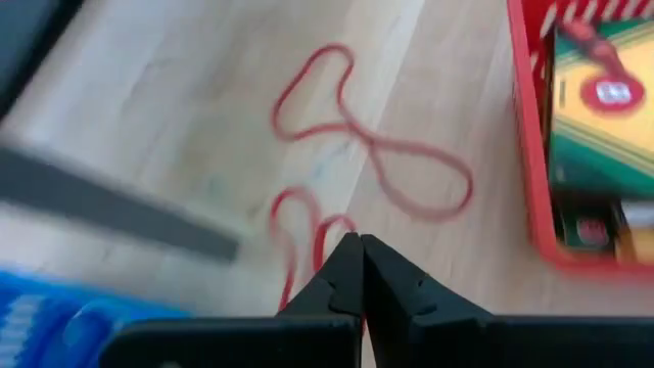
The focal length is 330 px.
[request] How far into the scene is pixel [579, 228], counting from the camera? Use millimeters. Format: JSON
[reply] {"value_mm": 128}
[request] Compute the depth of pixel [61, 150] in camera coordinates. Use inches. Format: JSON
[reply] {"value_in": 9.5}
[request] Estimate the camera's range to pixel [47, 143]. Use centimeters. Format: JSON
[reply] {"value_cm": 24.7}
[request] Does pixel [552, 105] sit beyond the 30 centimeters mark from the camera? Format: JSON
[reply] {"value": false}
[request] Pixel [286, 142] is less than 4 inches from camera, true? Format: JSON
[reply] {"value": false}
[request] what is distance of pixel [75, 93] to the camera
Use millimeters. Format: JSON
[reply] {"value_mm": 258}
